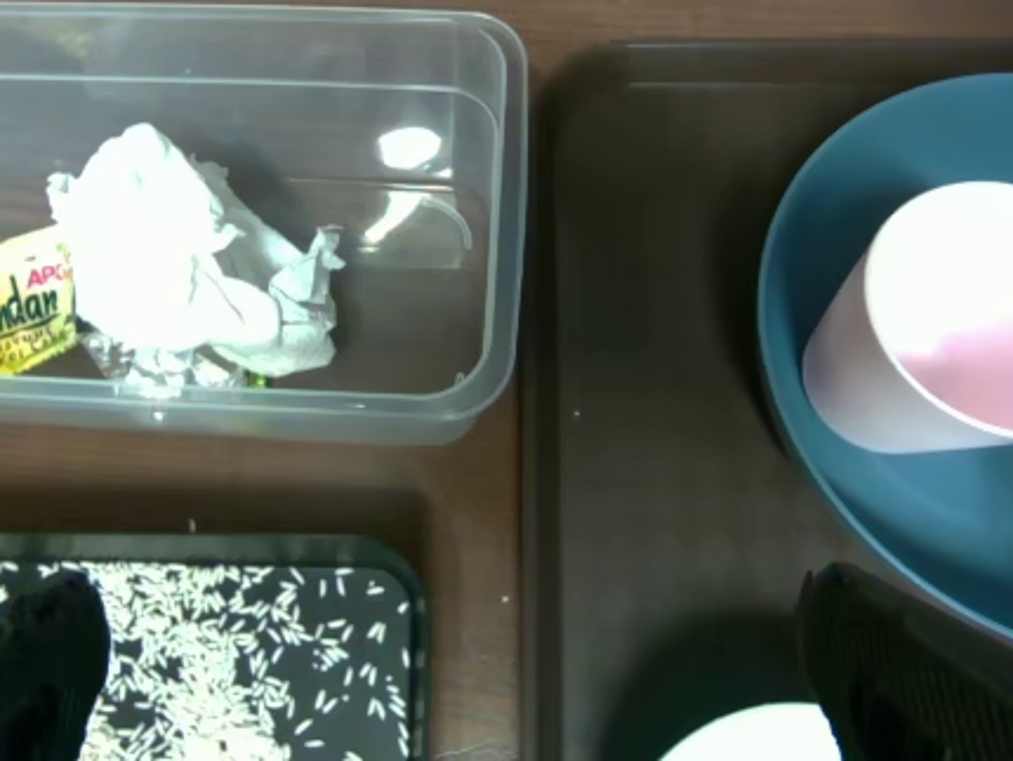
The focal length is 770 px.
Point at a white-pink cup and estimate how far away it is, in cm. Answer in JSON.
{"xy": [1007, 316], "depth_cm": 24.7}
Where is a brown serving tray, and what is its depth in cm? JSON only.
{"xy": [632, 385], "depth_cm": 29.8}
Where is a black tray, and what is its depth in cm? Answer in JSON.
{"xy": [41, 547], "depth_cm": 29.0}
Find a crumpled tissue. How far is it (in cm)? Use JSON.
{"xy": [168, 243], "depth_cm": 25.3}
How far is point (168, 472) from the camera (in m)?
0.301
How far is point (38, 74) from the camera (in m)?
0.281
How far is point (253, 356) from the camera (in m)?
0.274
